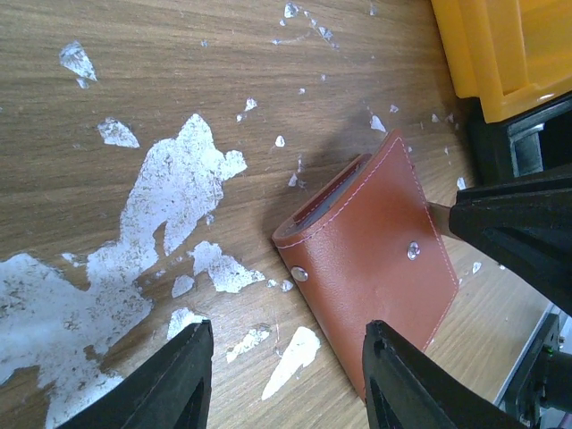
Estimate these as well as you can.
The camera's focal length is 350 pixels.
How much do the fingers need to go left or right to get in line with the orange bin at <507, 46> in centimeters?

Best guess: 12.1cm to the right.

How should the jaws travel relative to themselves to get to the card holder at <346, 246> in centimeters?

Looks like 2.3cm to the right, 0.5cm up and 4.5cm forward.

How far in the gripper's pointing direction does the orange bin at <507, 46> lie beyond the fingertips in centimeters?

Close to 14.1cm.

